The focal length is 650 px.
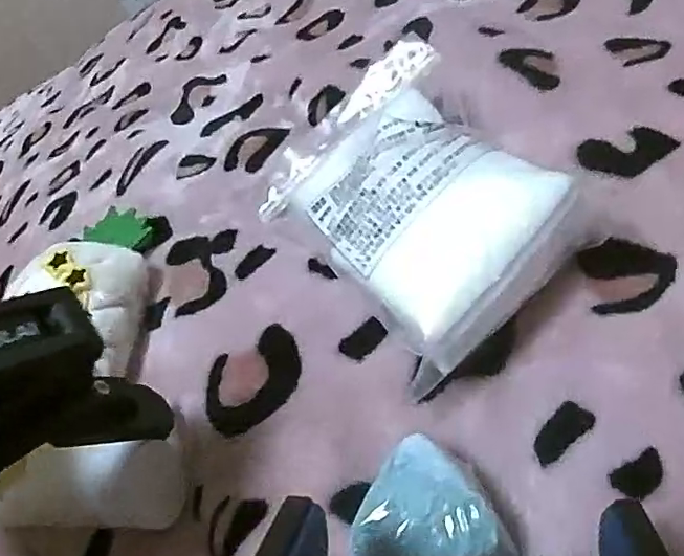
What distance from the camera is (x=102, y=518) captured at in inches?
7.49

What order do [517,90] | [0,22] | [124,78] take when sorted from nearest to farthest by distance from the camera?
1. [517,90]
2. [124,78]
3. [0,22]

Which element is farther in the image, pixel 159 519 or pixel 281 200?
pixel 281 200

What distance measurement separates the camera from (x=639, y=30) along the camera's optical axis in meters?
0.230

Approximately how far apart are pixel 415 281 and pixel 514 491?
59 mm

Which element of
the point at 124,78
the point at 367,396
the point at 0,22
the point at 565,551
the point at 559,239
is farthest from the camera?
the point at 0,22

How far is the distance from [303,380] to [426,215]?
2.52 inches

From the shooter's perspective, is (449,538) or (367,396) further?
(367,396)

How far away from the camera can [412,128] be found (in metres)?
0.193

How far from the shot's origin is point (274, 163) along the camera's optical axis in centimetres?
27.1

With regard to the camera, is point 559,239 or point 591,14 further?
point 591,14

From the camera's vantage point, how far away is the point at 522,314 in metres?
0.178

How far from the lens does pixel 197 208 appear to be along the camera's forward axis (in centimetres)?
27.4

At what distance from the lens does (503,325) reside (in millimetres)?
179

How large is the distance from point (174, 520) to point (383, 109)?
0.487ft

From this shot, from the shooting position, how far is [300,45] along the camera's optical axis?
1.152ft

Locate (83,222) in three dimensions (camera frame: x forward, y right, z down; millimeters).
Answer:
(313, -134, -30)

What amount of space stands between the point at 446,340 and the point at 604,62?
141mm

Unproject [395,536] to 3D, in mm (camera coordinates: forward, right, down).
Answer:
(140, 11, 59)

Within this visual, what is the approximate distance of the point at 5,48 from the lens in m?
1.244

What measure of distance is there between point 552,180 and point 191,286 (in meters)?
0.142

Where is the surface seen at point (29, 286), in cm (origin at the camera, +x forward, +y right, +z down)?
(24.0, -12.7, 0.1)

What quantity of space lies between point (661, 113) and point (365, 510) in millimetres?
161
